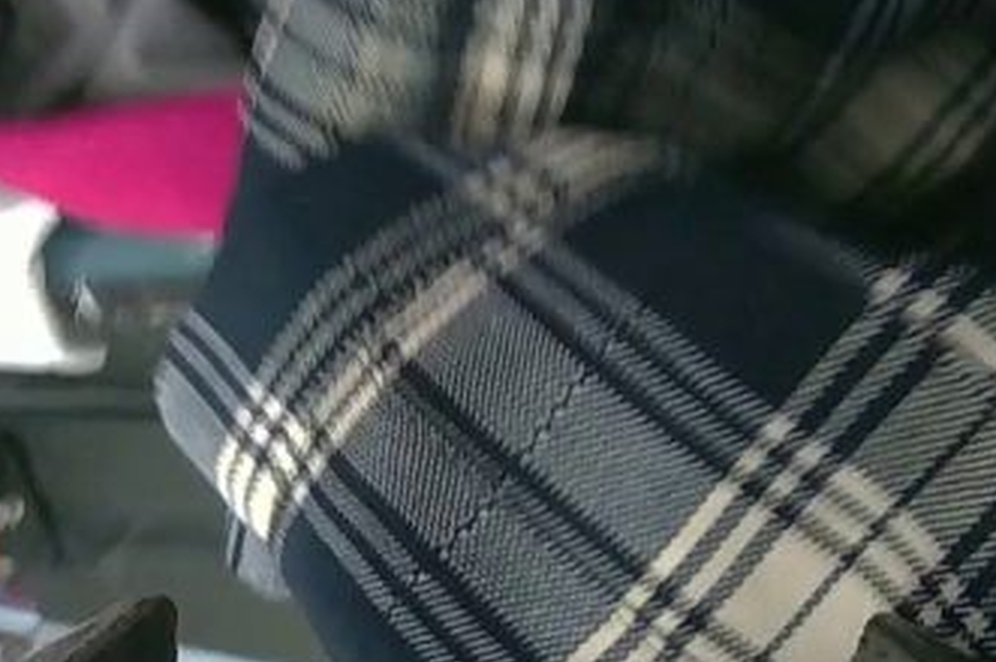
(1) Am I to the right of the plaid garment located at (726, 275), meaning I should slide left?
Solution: no
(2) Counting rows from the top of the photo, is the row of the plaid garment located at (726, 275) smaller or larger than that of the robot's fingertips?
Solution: smaller
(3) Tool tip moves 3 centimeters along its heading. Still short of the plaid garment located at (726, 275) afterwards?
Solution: yes
